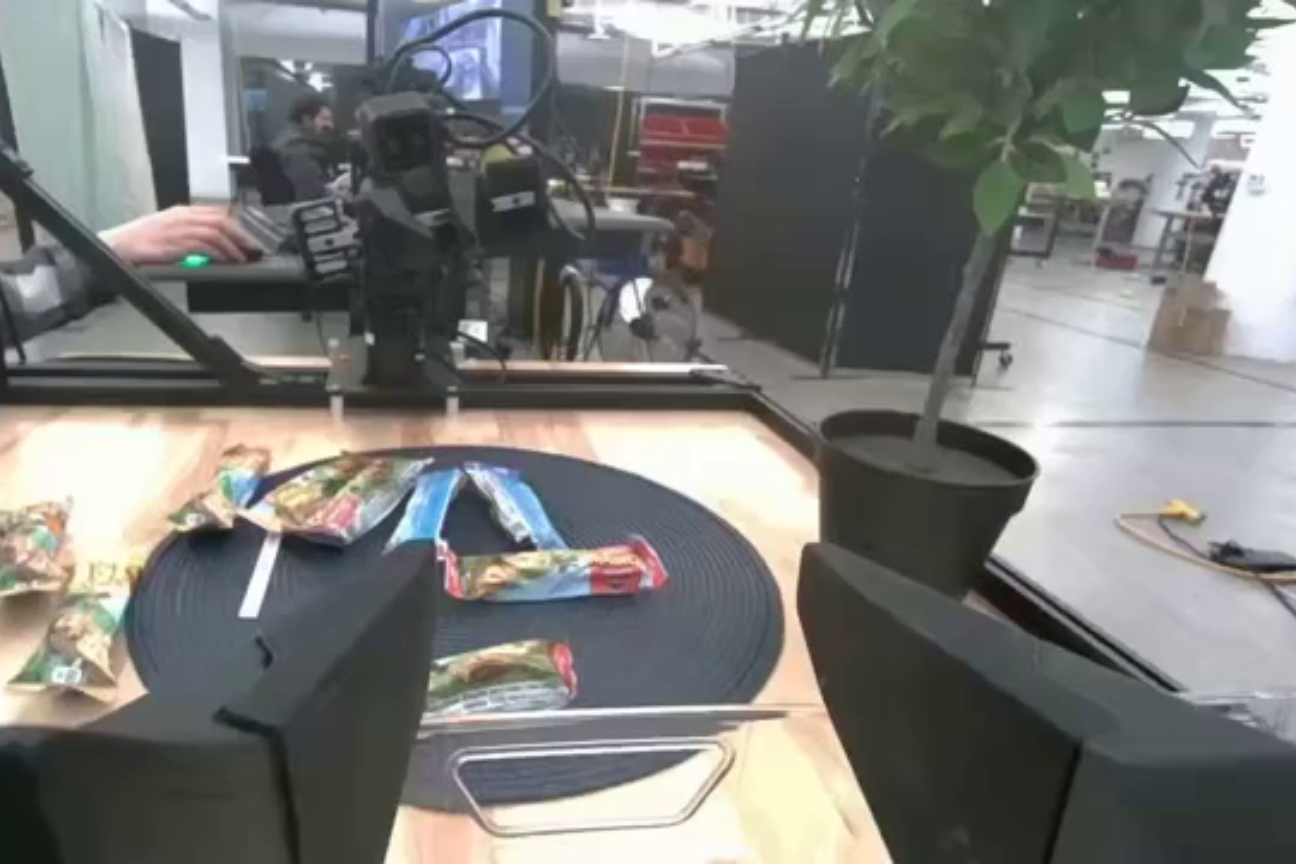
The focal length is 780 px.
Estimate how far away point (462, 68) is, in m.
1.07
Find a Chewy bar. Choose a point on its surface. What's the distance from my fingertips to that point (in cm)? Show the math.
Where the fingertips would meet: pixel (624, 571), depth ≈ 10.9 cm
Chewy bar: pixel (514, 675), depth ≈ 35.4 cm
Ahead = object depth − fingertip depth = 35.4 − 10.9 = 24.5 cm
Right of the fingertips ≈ -2.6 cm
Down from the fingertips ≈ 8.9 cm
Distance = √(ahead² + right² + down²) = √(24.5² + (-2.6)² + 8.9²) = 26.2 cm
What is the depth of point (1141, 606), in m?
2.14
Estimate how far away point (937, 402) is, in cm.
44.8
